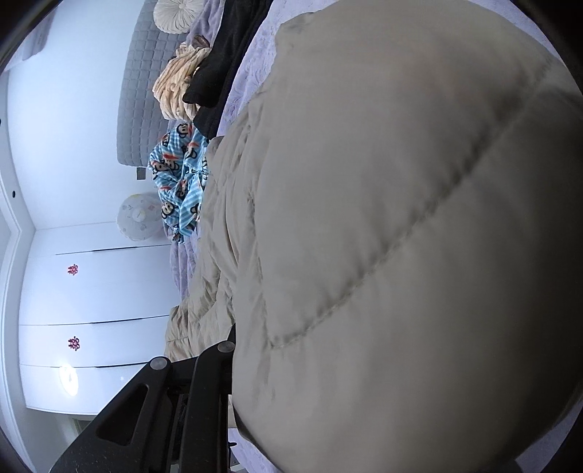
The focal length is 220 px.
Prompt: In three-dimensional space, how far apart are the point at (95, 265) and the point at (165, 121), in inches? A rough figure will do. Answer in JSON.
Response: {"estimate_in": 58}

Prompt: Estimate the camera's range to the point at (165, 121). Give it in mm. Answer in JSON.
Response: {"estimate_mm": 1177}

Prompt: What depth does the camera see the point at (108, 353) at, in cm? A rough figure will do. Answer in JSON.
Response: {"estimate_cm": 123}

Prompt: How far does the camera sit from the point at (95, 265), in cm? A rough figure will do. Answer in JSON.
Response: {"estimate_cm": 157}

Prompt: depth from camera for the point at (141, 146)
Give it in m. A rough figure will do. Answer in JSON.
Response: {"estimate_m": 1.29}

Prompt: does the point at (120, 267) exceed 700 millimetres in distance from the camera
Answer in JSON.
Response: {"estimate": true}

